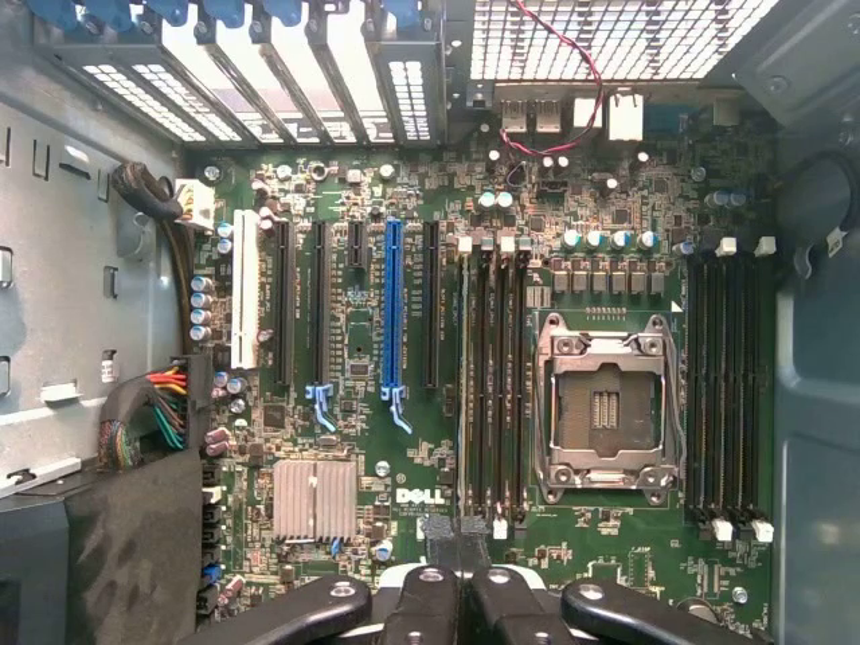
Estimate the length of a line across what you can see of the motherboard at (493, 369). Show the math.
Actual size ≈ 30.6 cm
Edge pixels: (216, 368), (771, 372)
Size in pixels = √((771 − 216)² + (372 − 368)²) = 555 px
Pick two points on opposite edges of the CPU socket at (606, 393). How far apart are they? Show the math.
Actual size ≈ 8.4 cm
Edge pixels: (605, 487), (607, 331)
Size in pixels = √((607 − 605)² + (487 − 331)²) = 156 px
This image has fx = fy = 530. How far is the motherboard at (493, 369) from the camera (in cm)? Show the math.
Depth = focal length × actual size / size in pixels = 530 × 30.6 / 555 = 29.2 cm
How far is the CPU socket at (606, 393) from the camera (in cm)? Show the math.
Depth = focal length × actual size / size in pixels = 530 × 8.4 / 156 = 28.5 cm
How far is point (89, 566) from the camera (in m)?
0.192
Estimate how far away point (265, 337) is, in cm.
28.8
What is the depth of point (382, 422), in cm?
29.5
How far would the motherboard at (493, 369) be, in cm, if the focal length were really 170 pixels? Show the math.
Depth = focal length × actual size / size in pixels = 170 × 30.6 / 555 = 9.4 cm
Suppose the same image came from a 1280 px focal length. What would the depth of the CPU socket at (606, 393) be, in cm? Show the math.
Depth = focal length × actual size / size in pixels = 1280 × 8.4 / 156 = 68.9 cm
